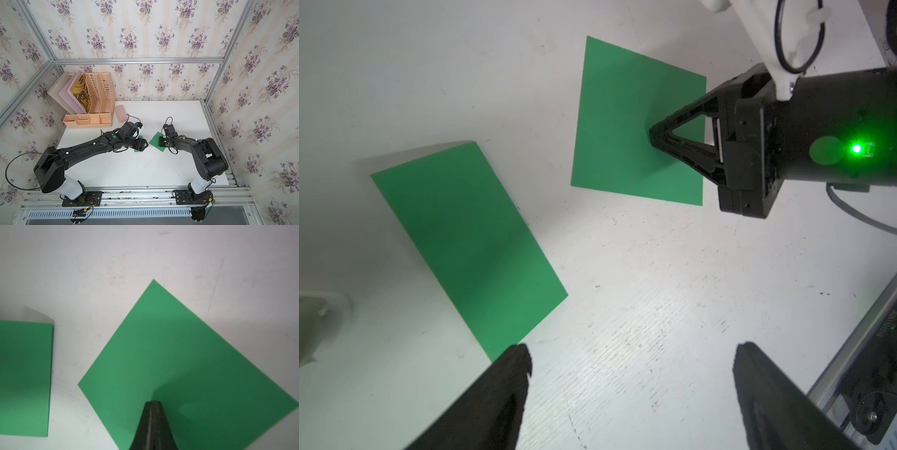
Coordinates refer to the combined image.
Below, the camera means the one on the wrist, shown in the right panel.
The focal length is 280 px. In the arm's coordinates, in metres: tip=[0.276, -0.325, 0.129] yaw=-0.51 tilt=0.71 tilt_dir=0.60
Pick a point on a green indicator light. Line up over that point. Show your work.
Green indicator light: pixel (857, 149)
Spot straight below the gripper: (577, 297)
Gap right in the picture ≈ 0.115 m
Gap up in the picture ≈ 0.079 m
Picture right, in the arm's axes = (cos(yaw), sin(yaw)) = (cos(-0.51), sin(-0.51)) = (0.873, -0.488)
Picture up, in the arm's axes = (-sin(yaw), cos(yaw)) = (0.488, 0.873)
Move = gap right · picture right + gap up · picture up = 0.115 · (0.873, -0.488) + 0.079 · (0.488, 0.873) = (0.139, 0.013) m
Goal = tip + move = (0.276, -0.325) + (0.139, 0.013) = (0.415, -0.312) m
Length of the move = √(0.139² + 0.013²) = 0.140 m
Lined up before moving (within 0.02 m)? 0.140 ≥ 0.02, so no
